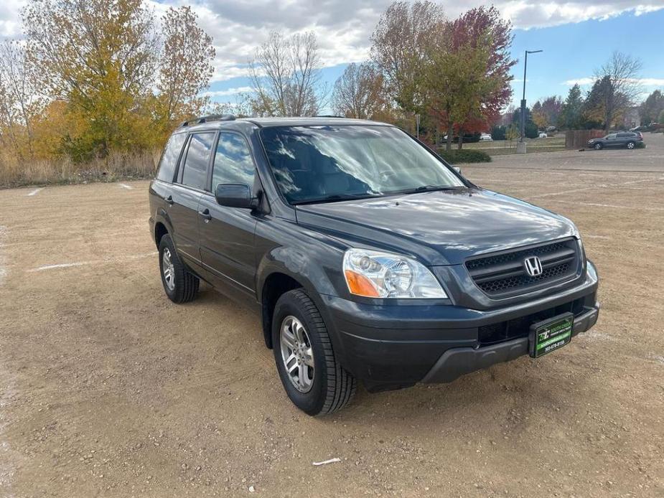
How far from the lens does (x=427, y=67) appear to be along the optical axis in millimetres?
27828

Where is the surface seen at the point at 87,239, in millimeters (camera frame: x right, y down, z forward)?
(-4414, -175, 8906)

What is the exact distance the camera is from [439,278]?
2.54m

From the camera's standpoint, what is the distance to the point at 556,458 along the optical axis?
2.62 m

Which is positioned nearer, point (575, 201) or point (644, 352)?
point (644, 352)

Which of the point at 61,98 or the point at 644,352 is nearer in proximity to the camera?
the point at 644,352

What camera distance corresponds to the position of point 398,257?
260cm

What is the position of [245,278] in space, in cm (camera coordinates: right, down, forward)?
(-64, 22, 365)

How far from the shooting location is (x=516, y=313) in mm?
2605

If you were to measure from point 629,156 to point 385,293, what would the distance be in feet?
102

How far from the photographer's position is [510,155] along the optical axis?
34875mm

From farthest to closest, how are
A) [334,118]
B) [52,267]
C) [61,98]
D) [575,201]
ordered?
[61,98] → [575,201] → [52,267] → [334,118]

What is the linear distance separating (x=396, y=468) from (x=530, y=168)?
21811 mm

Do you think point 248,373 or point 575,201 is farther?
point 575,201

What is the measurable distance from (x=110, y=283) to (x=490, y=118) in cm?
3302

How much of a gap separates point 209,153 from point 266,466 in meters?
2.77

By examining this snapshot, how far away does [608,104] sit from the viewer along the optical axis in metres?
52.8

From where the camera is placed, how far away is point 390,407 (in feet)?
10.5

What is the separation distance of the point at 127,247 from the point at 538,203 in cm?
852

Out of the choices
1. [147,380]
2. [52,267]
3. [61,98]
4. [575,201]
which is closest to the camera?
[147,380]

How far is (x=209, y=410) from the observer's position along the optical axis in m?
3.24

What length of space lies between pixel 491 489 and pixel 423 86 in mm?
28300

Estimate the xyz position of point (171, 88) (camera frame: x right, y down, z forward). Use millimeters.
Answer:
(-8711, -8731, 26797)
